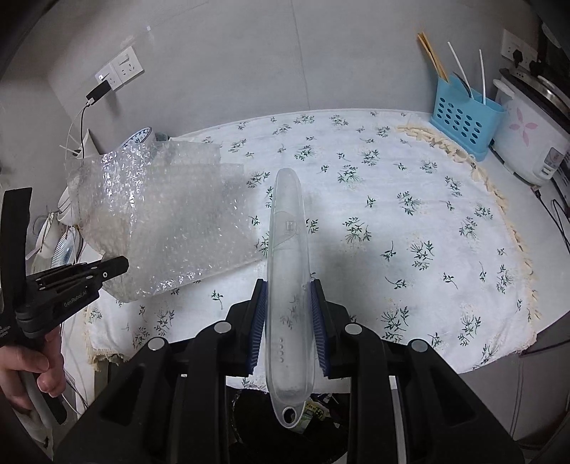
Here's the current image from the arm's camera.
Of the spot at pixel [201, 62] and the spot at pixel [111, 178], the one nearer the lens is the spot at pixel [111, 178].
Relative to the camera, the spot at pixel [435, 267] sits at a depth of 24.4 cm.
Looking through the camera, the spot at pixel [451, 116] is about 32.2 cm away.
